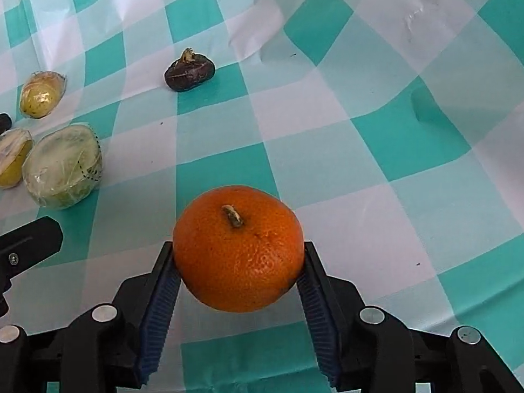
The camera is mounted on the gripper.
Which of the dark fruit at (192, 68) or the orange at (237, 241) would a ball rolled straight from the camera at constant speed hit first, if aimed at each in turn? the orange
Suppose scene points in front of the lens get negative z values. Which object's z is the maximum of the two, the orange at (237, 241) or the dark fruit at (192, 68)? the orange
